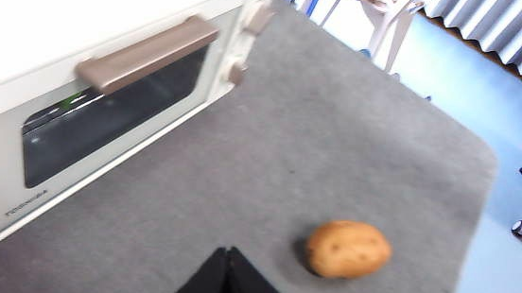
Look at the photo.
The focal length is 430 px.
**Question:** Can you estimate how wide the potato actually is?
**Answer:** approximately 0.062 metres

**Question:** How big is the potato along its longest side?
**Answer:** approximately 0.095 metres

